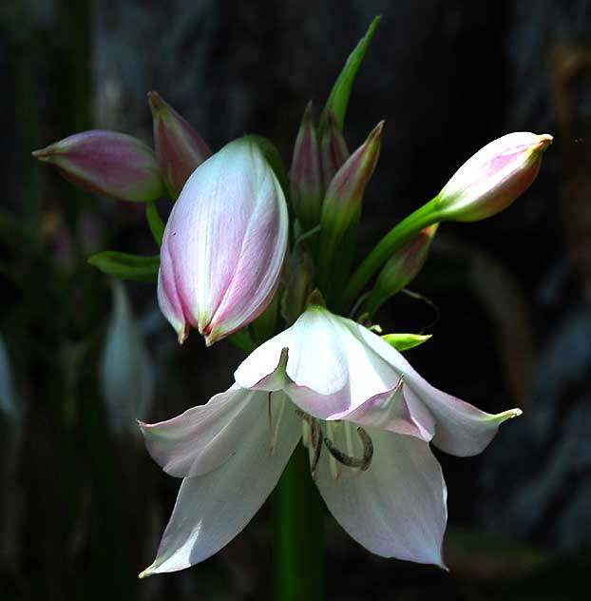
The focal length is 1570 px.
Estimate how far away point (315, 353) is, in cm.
47.7
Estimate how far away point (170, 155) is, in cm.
53.5
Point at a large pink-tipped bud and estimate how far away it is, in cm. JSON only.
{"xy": [224, 243], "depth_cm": 48.0}
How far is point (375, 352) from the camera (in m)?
0.483
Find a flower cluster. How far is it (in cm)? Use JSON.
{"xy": [296, 322], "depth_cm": 49.5}
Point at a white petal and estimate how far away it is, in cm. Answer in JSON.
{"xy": [229, 490], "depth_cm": 50.7}
